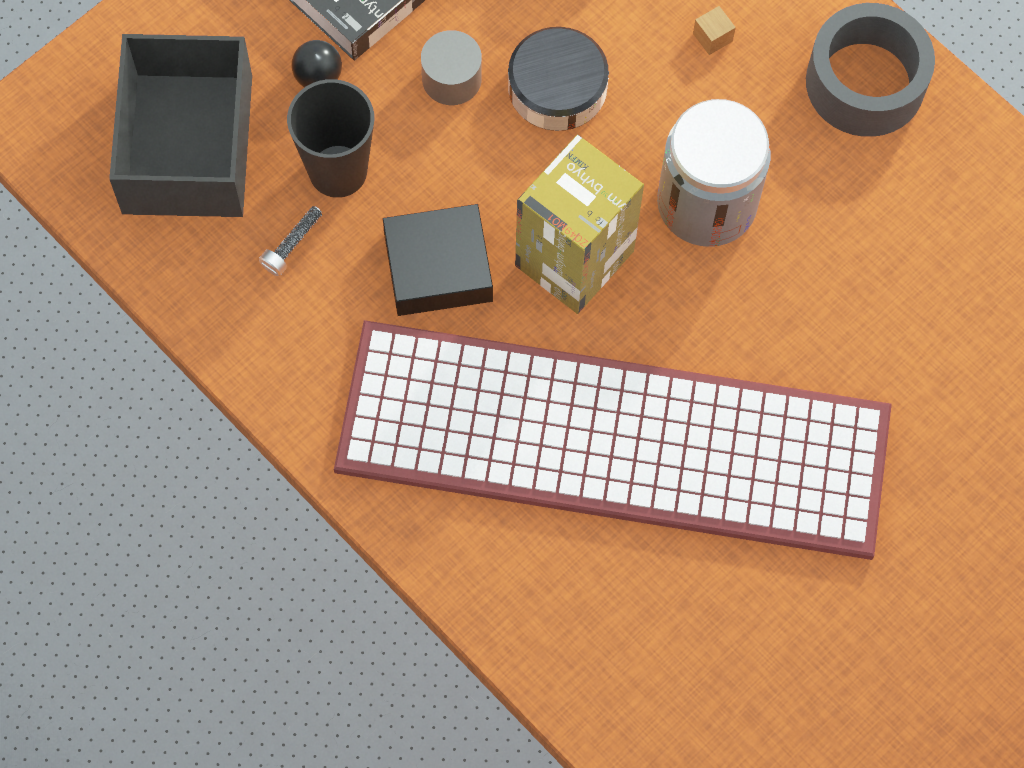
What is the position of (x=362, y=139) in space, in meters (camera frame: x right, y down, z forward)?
(-0.124, -0.203, 1.901)

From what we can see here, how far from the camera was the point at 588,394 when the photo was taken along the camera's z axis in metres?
1.846

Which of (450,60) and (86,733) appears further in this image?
(86,733)

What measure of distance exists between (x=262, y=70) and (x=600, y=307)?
14.18 inches

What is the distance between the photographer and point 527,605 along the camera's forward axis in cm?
180.2

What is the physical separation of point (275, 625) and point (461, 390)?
84.3 centimetres

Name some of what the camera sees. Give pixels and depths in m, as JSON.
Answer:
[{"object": "bin", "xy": [181, 125], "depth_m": 1.940}]

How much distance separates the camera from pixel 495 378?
6.068 ft

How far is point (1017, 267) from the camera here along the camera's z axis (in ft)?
6.255

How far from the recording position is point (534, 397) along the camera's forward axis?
184.5 centimetres

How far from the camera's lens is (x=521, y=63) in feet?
6.325

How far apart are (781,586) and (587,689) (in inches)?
6.90

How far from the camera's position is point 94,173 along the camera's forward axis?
192.7cm

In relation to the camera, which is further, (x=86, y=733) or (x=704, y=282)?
(x=86, y=733)

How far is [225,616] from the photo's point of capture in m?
2.613

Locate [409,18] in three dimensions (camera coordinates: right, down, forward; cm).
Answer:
(-8.9, -31.6, 198.1)

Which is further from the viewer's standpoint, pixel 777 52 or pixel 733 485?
pixel 777 52

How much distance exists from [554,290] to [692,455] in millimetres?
180
